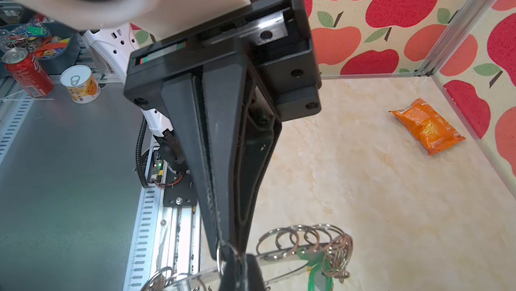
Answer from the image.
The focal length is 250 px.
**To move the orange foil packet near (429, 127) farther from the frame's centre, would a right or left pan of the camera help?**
Left

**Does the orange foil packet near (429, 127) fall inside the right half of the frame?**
Yes

